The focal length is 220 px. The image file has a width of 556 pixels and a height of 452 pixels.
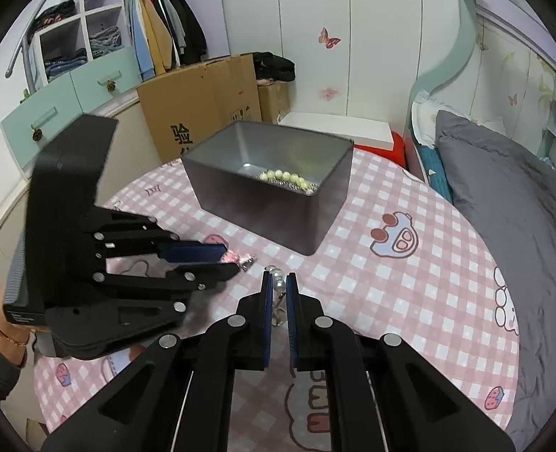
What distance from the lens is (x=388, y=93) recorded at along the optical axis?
3.251 ft

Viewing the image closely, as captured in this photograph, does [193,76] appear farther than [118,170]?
No

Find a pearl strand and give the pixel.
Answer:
(289, 178)

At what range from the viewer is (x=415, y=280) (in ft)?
0.518

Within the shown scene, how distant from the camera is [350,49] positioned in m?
0.877

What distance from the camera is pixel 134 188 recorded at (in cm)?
28.8

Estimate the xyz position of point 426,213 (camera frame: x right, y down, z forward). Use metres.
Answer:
(0.165, -0.013, 0.206)

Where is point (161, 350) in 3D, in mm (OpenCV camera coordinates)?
(-37, 40, 56)

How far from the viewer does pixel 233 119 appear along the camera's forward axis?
2.546 feet

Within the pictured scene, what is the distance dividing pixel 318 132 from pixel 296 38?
1.205 meters

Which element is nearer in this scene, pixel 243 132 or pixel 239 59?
pixel 243 132

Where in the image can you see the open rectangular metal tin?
(328, 220)

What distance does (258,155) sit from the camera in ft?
0.872

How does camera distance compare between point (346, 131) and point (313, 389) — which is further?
point (346, 131)

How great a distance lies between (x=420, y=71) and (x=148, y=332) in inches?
56.09

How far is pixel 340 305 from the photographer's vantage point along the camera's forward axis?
0.504 ft

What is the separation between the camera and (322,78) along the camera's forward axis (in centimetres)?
107.1

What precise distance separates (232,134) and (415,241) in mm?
230

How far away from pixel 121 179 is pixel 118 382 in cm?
104.2
